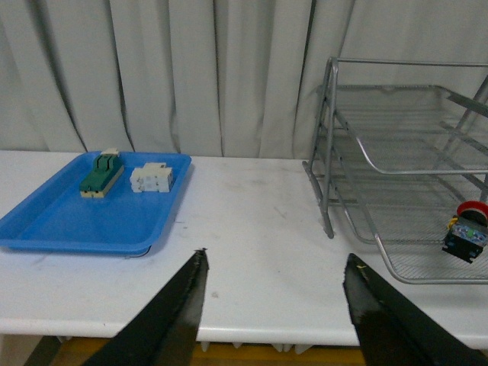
Q: What is the fingertip distance to the rack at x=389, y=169? Measure in mm. Leave out the unit.
A: 334
